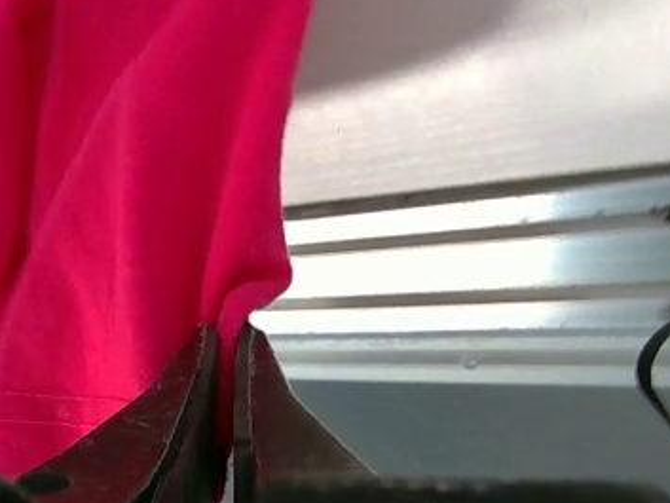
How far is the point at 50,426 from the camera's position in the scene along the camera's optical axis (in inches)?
7.73

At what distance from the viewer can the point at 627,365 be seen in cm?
29.6

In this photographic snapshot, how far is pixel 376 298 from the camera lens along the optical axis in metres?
0.324

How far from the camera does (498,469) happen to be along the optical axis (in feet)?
1.161

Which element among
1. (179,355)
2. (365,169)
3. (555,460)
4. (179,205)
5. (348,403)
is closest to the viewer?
(179,355)

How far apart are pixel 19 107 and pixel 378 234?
14.6cm

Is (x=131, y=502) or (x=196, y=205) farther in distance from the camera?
(x=196, y=205)

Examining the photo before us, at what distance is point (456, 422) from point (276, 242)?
0.703ft

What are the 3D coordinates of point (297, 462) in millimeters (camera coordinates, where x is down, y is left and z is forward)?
(23, 4, 82)

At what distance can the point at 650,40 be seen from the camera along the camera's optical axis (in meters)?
0.232

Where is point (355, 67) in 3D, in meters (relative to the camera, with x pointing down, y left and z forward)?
(-0.066, -0.007, 0.269)

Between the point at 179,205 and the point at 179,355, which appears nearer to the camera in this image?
the point at 179,355

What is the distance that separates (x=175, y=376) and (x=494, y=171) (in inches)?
7.33

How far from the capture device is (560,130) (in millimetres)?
257

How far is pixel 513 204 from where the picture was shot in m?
0.277

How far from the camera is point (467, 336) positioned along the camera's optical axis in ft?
1.040

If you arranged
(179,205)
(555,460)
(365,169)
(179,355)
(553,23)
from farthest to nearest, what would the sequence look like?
1. (555,460)
2. (365,169)
3. (553,23)
4. (179,205)
5. (179,355)

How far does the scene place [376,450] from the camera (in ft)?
1.236

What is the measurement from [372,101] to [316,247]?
0.243 feet

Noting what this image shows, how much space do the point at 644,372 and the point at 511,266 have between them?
2.56 inches

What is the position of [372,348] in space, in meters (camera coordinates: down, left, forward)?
(0.044, -0.016, 0.340)

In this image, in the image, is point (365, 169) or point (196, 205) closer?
point (196, 205)

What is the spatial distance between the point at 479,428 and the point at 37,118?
230mm
